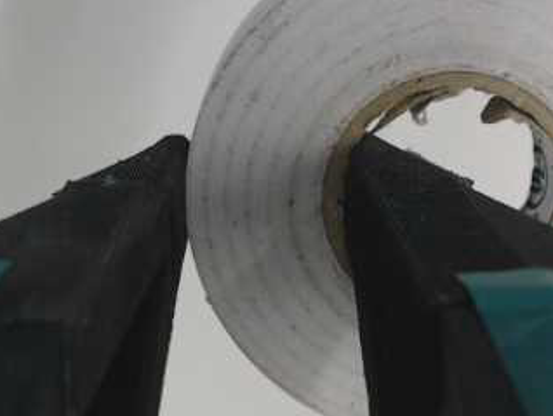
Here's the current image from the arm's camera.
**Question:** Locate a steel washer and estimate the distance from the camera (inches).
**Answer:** not found

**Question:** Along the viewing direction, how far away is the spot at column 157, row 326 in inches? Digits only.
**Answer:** 5.6

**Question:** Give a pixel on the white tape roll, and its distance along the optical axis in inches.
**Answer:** column 268, row 225, 5.8 inches

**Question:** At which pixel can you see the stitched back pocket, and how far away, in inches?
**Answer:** no stitched back pocket visible

